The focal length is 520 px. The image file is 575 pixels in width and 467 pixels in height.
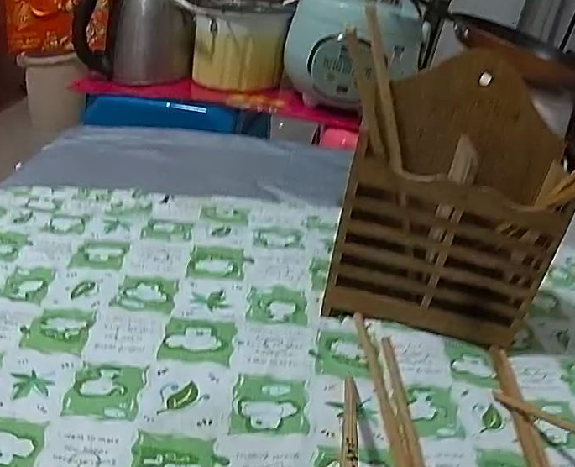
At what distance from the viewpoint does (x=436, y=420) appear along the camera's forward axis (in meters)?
0.278

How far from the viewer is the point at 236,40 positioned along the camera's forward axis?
2.585ft

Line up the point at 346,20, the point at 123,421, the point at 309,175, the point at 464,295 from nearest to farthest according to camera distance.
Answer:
the point at 123,421
the point at 464,295
the point at 309,175
the point at 346,20

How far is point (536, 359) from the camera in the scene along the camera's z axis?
0.343 m

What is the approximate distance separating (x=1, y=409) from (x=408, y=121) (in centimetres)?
31.1

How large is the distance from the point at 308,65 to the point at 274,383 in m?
0.591

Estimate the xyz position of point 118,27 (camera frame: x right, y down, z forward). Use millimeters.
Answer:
(-286, -359, 798)

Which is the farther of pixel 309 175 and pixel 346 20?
pixel 346 20

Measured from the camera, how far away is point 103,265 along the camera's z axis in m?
0.372

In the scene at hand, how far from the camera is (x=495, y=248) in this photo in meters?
0.318

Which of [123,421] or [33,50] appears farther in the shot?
[33,50]

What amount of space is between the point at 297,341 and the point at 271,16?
0.618 m

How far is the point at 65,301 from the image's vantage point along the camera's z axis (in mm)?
329

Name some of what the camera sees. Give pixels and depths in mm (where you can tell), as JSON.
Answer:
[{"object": "rice cooker", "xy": [337, 52]}, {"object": "kettle", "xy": [137, 24], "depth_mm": 790}, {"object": "wooden slatted holder", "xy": [447, 255], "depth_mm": 327}, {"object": "green checked tablecloth", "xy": [95, 423], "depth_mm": 242}]

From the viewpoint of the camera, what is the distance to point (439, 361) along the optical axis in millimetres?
324

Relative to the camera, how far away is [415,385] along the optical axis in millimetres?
301

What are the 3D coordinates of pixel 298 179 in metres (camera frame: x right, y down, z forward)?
(0.011, -0.061, 0.577)

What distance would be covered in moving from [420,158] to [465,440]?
193mm
